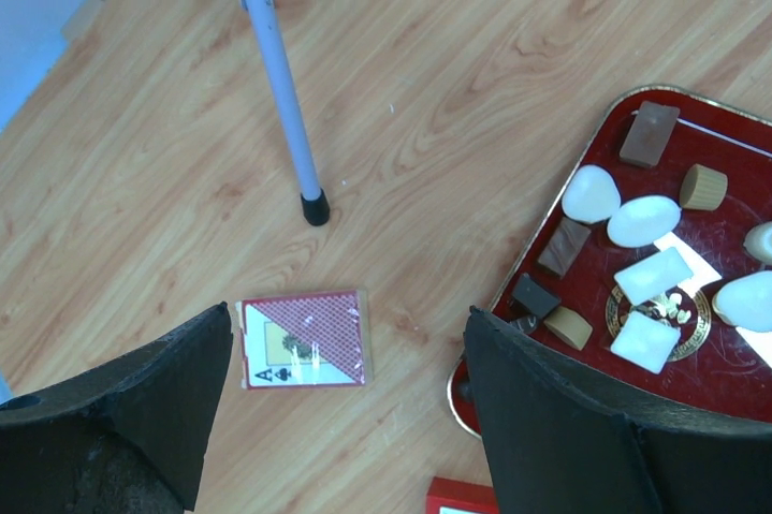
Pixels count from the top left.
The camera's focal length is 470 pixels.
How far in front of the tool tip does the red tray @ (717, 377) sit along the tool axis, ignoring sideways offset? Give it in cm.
approximately 3.4 centimeters
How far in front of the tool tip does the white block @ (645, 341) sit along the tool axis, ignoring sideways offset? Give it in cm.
approximately 4.9 centimeters
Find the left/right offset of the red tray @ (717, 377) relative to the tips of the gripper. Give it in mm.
212 millimeters to the right
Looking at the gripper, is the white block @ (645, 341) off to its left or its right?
right
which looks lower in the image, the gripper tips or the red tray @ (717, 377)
the red tray @ (717, 377)
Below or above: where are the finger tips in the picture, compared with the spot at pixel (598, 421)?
above
